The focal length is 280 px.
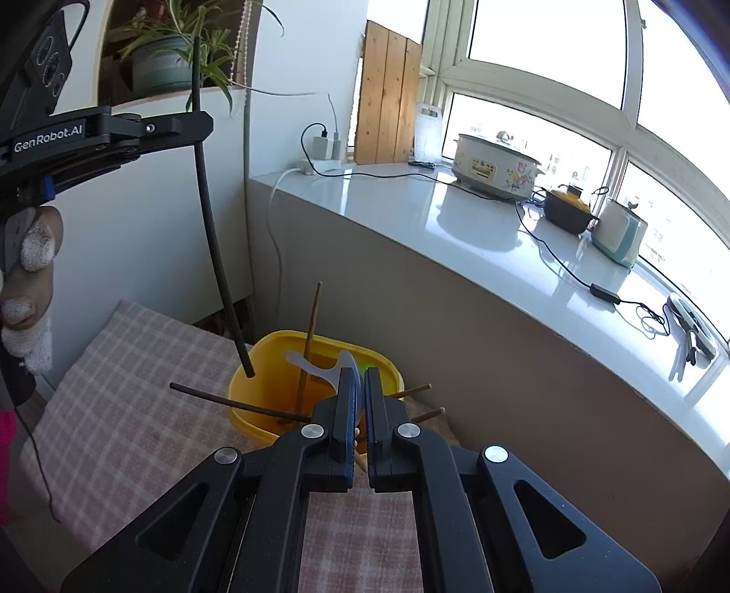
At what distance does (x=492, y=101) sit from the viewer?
716mm

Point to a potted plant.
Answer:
(159, 59)

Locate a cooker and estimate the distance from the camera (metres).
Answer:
(494, 166), 0.601 metres

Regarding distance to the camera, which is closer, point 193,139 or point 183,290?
point 193,139

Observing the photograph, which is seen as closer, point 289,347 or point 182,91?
point 289,347

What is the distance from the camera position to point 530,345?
272 millimetres

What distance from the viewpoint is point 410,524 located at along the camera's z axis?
0.235 metres

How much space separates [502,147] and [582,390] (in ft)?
1.977

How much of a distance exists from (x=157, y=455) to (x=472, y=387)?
0.427 meters

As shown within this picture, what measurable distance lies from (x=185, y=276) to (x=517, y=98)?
3.603 feet

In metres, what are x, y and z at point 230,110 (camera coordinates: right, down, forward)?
(-0.240, -0.356, 0.391)

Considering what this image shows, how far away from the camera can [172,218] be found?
0.443 metres

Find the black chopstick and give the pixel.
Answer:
(214,255)

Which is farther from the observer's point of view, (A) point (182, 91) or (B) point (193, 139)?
(A) point (182, 91)

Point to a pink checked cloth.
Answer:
[127,410]

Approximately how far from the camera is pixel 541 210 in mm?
721

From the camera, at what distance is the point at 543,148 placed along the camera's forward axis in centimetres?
70.1

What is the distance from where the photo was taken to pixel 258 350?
0.818 feet

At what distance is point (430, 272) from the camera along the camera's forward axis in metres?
0.332

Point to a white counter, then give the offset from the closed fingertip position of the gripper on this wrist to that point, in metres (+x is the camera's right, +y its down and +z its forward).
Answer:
(456, 219), offset (0.170, -0.185, 0.334)

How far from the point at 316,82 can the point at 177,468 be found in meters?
0.751

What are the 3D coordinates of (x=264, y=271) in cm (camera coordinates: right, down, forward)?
(-21.5, -7.1, 61.0)

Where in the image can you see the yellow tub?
(259, 378)
